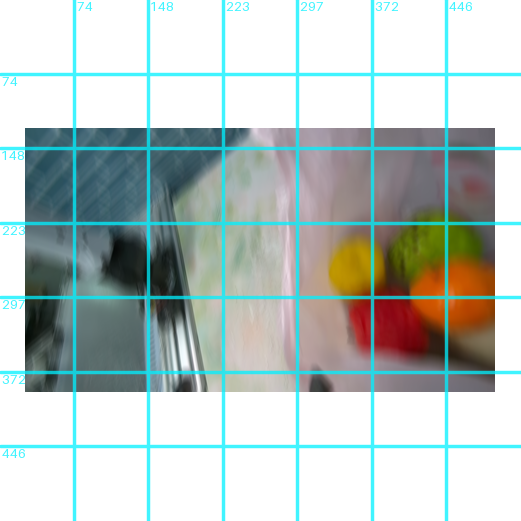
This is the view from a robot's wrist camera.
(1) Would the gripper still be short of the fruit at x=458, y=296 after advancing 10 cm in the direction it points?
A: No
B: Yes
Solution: A
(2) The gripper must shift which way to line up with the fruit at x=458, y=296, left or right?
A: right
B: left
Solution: A
